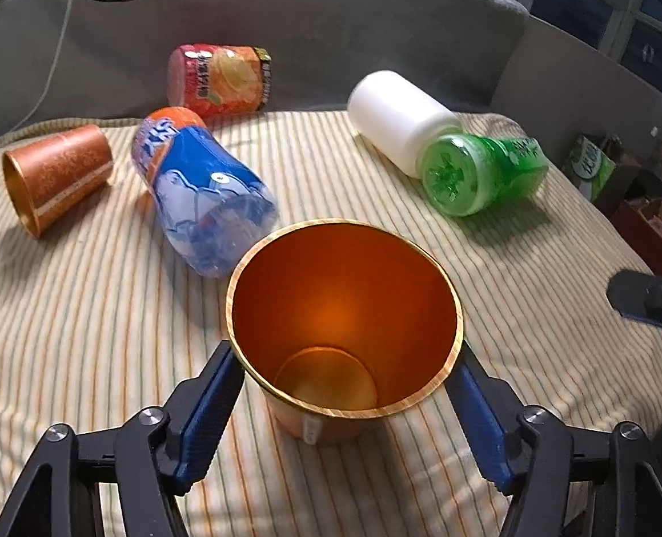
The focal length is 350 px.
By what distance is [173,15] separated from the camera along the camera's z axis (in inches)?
11.28

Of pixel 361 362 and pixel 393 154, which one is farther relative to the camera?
pixel 393 154

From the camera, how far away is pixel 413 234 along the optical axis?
25.8 centimetres

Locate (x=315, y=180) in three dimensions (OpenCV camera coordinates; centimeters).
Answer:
(-1.3, -7.4, 28.7)

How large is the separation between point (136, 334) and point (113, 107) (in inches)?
12.65

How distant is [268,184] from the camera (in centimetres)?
27.5

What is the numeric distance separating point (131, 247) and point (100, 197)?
7.5 centimetres

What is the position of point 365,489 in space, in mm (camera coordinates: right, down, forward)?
(15, 102, 138)

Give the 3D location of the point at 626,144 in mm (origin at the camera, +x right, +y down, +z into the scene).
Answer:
(767, -315, 629)

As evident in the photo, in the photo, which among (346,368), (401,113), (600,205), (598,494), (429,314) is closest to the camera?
(598,494)

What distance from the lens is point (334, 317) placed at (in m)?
0.155

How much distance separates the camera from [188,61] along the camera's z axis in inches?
10.66

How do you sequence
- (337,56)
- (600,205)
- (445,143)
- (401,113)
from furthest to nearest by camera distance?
(600,205), (337,56), (401,113), (445,143)

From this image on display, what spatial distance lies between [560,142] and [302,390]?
2.388 feet

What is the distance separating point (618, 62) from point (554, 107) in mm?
1484

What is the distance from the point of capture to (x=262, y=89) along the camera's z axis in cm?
32.7

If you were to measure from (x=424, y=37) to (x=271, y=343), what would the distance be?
442 millimetres

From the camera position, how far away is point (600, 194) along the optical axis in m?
0.566

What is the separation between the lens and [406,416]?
0.539 feet

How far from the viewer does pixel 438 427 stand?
0.530 ft

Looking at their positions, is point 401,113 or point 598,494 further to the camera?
point 401,113

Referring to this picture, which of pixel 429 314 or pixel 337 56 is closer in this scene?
pixel 429 314

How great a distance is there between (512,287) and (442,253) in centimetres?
5.8
